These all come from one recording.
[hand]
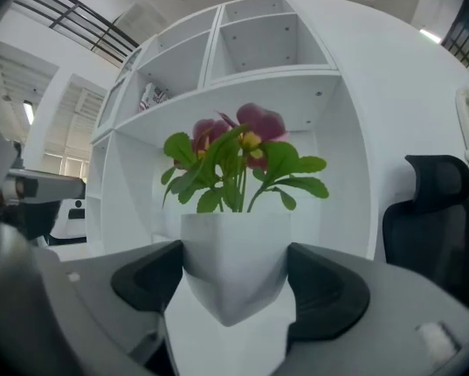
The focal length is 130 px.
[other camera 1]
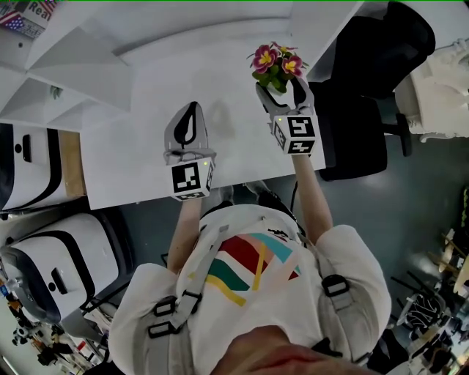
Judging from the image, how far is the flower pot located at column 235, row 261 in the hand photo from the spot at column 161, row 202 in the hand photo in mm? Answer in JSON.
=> {"value_mm": 676}
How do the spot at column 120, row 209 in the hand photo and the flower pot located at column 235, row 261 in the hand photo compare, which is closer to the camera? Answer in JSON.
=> {"value": "flower pot located at column 235, row 261 in the hand photo"}
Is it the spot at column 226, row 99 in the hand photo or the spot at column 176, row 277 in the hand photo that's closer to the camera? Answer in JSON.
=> {"value": "spot at column 176, row 277 in the hand photo"}
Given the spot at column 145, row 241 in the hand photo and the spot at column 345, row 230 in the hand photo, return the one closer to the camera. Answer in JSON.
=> {"value": "spot at column 345, row 230 in the hand photo"}
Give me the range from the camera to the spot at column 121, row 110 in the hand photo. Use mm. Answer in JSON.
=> {"value_mm": 375}
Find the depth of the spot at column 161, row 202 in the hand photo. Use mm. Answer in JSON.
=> {"value_mm": 623}
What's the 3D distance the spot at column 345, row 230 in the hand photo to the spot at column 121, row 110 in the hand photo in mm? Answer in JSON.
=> {"value_mm": 787}
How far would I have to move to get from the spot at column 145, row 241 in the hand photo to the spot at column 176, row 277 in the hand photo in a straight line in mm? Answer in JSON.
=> {"value_mm": 610}
